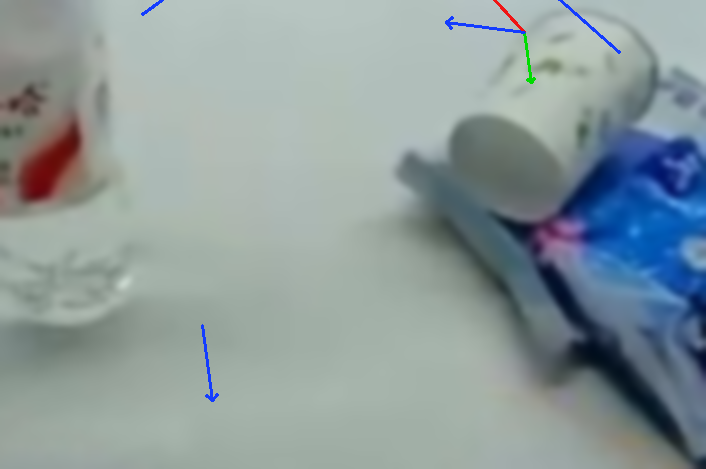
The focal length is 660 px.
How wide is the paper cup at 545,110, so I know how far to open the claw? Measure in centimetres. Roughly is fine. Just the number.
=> 5
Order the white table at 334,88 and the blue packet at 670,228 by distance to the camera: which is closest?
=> blue packet
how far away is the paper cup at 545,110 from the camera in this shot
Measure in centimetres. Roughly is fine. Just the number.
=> 24
